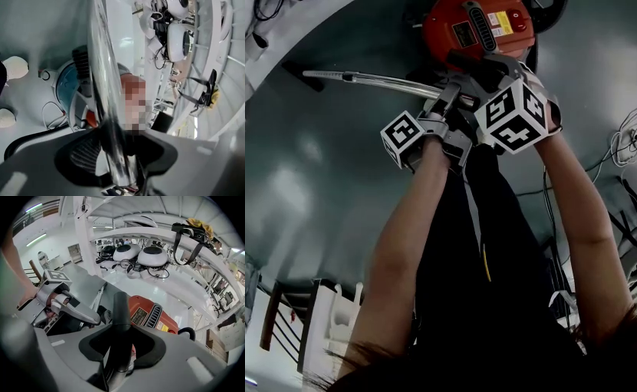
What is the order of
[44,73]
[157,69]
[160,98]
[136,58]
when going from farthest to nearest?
[160,98], [136,58], [157,69], [44,73]

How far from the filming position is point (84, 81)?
126 millimetres

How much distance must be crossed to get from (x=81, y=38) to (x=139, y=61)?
1.16 metres

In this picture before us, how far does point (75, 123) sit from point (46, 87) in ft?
1.07

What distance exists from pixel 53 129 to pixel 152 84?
907mm

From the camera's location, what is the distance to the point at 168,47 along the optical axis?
1.265ft

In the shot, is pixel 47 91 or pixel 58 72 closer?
pixel 58 72

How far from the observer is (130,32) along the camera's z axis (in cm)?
83.0

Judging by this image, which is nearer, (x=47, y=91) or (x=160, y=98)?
(x=47, y=91)

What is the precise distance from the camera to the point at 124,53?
35.45 inches

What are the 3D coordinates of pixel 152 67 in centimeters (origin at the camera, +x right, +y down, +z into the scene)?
(23.4, -22.7, 54.6)

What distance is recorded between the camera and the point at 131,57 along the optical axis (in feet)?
3.54

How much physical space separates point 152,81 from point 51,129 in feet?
3.02

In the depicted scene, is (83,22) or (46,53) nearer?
(46,53)

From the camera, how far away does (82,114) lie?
17.9 centimetres

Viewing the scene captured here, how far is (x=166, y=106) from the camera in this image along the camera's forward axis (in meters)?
1.28

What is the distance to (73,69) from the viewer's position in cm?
28.4

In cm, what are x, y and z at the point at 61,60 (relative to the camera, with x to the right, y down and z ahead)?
(-33.1, -20.3, 31.9)

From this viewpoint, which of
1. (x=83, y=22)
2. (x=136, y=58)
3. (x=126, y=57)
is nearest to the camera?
(x=83, y=22)

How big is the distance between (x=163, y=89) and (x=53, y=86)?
4.616 ft

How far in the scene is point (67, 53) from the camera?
1.083 feet

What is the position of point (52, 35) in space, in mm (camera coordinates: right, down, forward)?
(-347, -309, 222)

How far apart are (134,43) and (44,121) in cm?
136.9
